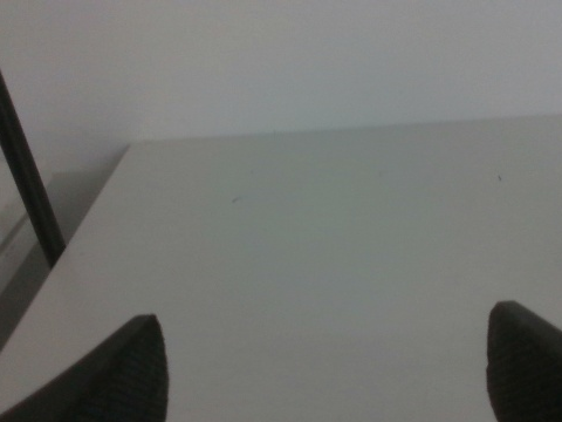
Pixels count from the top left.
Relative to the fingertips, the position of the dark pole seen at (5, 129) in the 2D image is higher.
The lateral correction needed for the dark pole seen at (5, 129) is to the left.
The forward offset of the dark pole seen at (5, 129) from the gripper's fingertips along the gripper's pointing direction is 0.305 meters.
